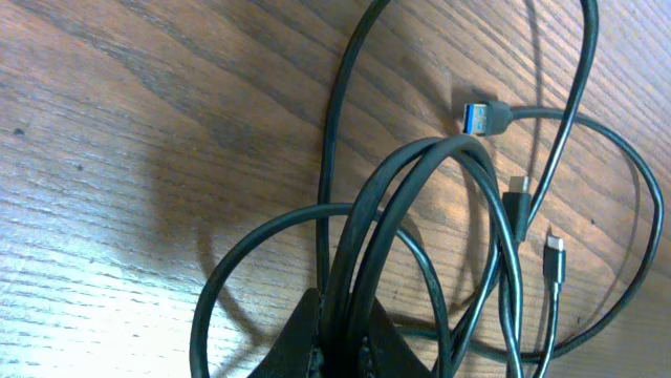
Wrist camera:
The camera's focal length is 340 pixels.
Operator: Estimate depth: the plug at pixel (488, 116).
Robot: 15.1 cm.
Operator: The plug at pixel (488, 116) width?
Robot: 1.4 cm.
